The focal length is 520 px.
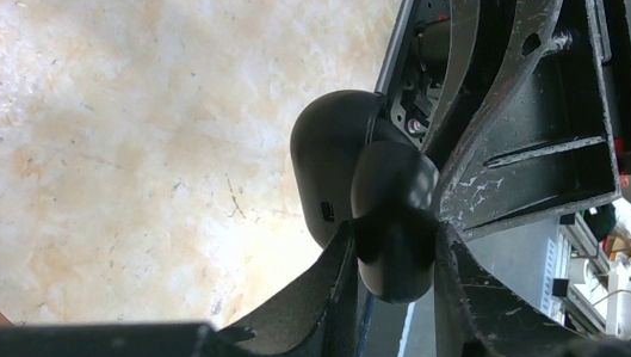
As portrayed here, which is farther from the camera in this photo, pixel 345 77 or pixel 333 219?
pixel 345 77

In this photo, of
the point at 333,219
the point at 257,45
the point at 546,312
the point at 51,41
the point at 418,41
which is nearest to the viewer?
the point at 333,219

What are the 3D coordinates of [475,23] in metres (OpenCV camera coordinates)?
(0.066, -0.064, 0.205)

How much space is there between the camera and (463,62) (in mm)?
204

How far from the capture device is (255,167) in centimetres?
36.0

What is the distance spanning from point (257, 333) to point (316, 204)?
0.067 meters

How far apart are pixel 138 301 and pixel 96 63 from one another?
0.127 m

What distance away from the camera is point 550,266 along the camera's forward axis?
778 mm

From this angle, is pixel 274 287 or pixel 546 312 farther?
pixel 546 312

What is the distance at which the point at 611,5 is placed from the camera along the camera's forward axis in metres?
0.180

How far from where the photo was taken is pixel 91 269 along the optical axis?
27.9cm

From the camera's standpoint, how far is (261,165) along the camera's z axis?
1.192 ft

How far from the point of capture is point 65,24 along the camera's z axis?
0.902 feet

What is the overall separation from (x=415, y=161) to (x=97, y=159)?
20.9 centimetres

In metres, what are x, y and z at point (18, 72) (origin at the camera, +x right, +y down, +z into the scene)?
(-0.135, -0.049, 0.260)

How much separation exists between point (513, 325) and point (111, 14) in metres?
0.279

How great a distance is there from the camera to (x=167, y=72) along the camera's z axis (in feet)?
1.033

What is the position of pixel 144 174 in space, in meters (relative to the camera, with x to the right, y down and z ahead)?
(-0.092, -0.002, 0.303)

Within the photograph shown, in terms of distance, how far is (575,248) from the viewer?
871mm

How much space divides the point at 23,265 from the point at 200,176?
0.338 feet

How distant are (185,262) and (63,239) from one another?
0.225ft

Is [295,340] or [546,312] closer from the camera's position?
[295,340]

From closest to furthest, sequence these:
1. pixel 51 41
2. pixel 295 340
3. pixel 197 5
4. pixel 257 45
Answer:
1. pixel 295 340
2. pixel 51 41
3. pixel 197 5
4. pixel 257 45
